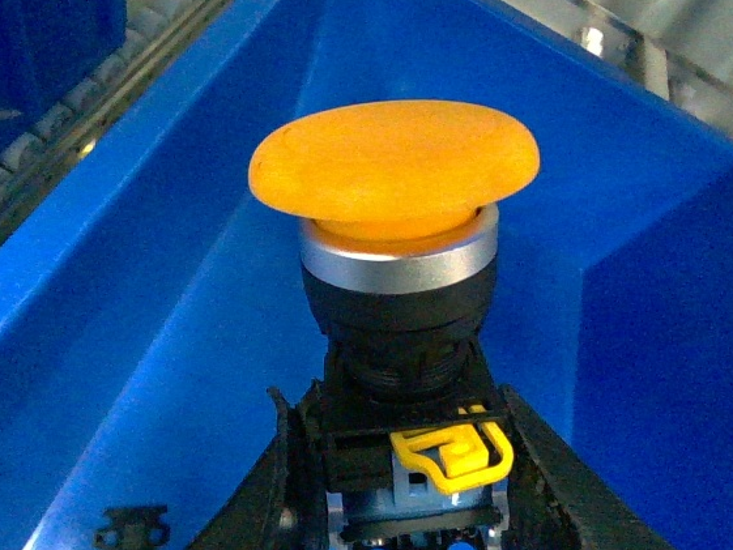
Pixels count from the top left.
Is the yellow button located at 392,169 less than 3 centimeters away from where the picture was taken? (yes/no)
no
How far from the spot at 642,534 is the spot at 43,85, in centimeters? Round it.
46 centimeters
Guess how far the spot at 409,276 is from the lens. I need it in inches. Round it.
3 inches
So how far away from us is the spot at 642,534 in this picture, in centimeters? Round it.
6 centimeters
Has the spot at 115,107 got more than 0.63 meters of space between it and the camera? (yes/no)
no
